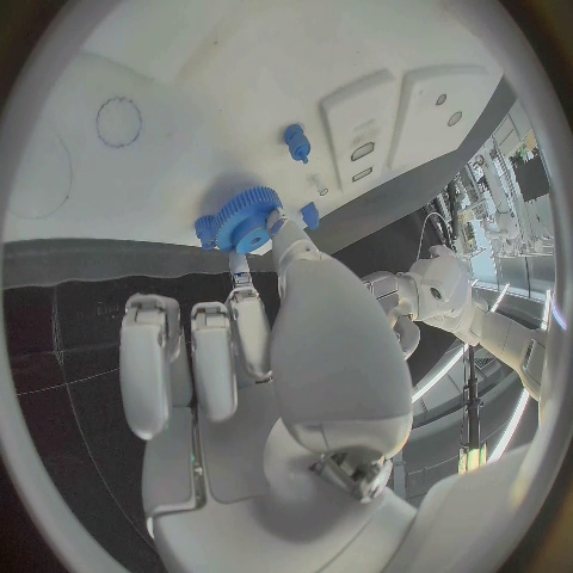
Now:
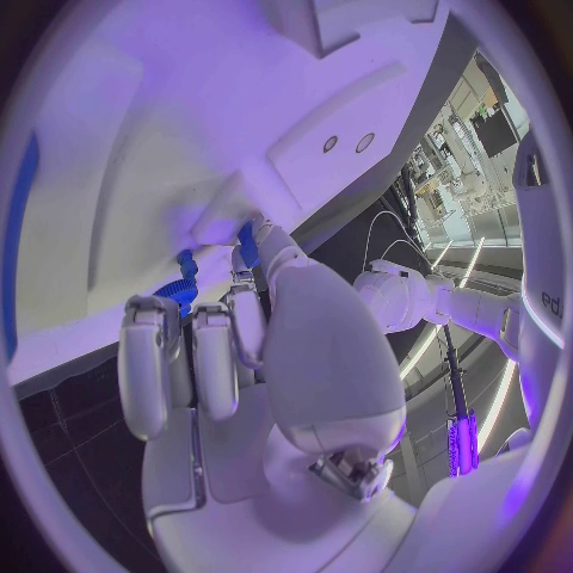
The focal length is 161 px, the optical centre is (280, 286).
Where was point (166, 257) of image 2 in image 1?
[283, 115]
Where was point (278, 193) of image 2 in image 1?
[389, 126]
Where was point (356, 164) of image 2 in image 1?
[439, 140]
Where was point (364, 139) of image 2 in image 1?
[454, 115]
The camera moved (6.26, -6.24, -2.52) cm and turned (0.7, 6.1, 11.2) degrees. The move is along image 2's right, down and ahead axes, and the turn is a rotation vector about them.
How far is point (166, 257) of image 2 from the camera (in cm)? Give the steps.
In image 1: (283, 115)
Lens distortion: too large to triangulate
Estimated depth ≈ 10.2 cm
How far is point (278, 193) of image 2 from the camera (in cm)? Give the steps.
In image 1: (389, 126)
Lens distortion: too large to triangulate
Estimated depth ≈ 13.0 cm
